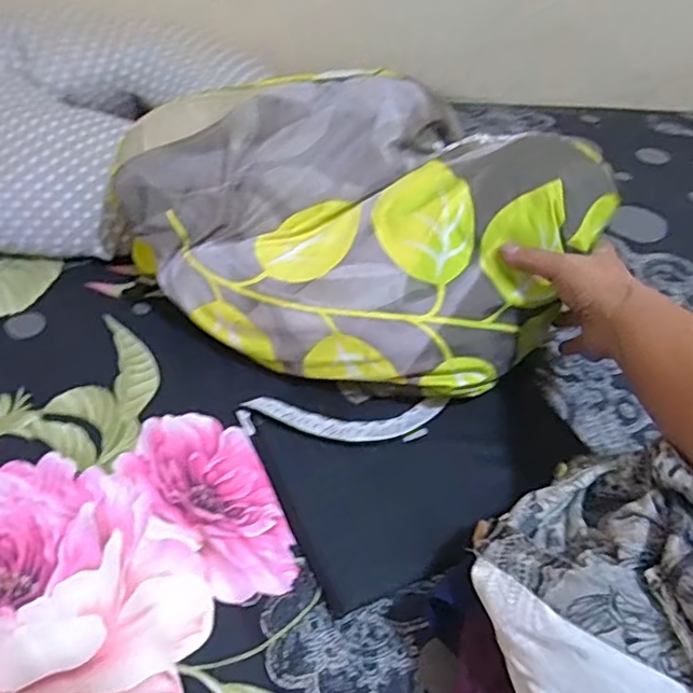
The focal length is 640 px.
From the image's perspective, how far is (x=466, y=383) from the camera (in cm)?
54.9

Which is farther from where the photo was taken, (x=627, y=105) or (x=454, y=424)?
(x=627, y=105)

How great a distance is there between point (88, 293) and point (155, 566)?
1.040ft

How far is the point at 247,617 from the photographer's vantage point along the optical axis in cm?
46.0

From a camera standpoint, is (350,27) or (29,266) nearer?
(29,266)

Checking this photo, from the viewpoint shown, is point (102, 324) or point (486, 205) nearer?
point (486, 205)

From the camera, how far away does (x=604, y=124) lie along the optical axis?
3.362 feet

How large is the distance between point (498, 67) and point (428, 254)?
731 millimetres

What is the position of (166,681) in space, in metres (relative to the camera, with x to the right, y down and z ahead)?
(-0.121, 0.226, 0.434)

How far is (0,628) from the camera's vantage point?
445 mm

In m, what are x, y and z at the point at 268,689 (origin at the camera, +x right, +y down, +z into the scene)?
(-0.053, 0.232, 0.436)

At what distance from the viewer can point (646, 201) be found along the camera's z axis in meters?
0.848

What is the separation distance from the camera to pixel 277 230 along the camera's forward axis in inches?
24.02

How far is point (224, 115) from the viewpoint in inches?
24.40

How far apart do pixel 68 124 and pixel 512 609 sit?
0.659m

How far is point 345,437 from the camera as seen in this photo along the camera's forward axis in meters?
0.562

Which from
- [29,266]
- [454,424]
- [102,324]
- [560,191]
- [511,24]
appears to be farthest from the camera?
[511,24]

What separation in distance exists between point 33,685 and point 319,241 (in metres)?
0.400

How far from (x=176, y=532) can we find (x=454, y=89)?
97.0cm

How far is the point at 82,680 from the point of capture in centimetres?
42.7

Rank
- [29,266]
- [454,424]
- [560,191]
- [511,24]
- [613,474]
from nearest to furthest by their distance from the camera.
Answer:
1. [613,474]
2. [560,191]
3. [454,424]
4. [29,266]
5. [511,24]

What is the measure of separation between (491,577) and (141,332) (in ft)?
1.381

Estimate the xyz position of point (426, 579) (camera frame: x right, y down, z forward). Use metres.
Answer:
(0.060, 0.176, 0.485)
